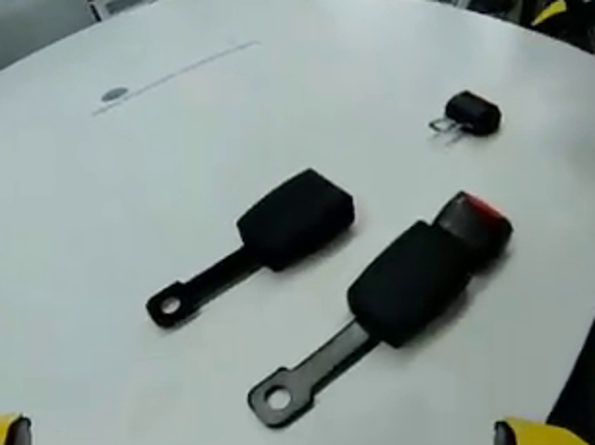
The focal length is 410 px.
Query: Along the viewing direction, how far away is the surface at (411, 138)? In centimetres, please.
Result: About 38.5 centimetres.
Query: Which is the far one, the surface at (473, 302) or the surface at (336, 233)?
Result: The surface at (336, 233).
Query: Report the point-to-point distance between the surface at (411, 138) and the surface at (218, 393). In centimetres, please.
Result: About 29.0 centimetres.
Query: The surface at (291, 426) further away than the surface at (28, 109)? (yes/no)
Result: No.
Query: Tell me the distance between the camera and the surface at (218, 393). In centimetres, please.
Result: About 22.0 centimetres.
Query: Checking: how far is the surface at (512, 318) from my camera right now? In centimetres, please.
Result: About 24.0 centimetres.
